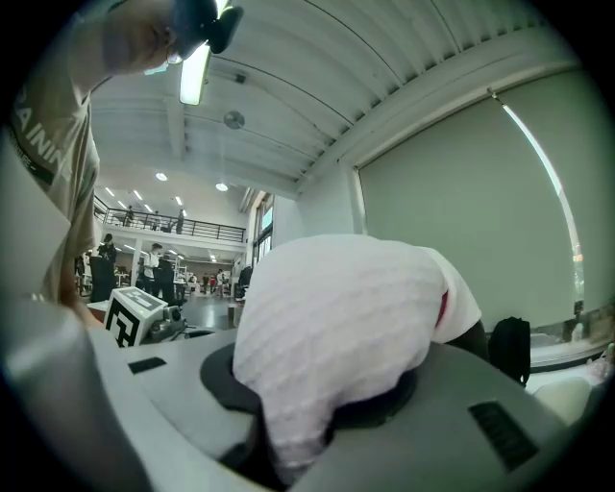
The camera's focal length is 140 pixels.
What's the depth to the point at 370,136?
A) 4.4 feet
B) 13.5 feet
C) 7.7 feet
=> A)
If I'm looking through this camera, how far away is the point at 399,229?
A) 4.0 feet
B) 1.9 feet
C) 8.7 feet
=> A)
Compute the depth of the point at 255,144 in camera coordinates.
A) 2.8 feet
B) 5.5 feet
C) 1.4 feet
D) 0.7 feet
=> B)
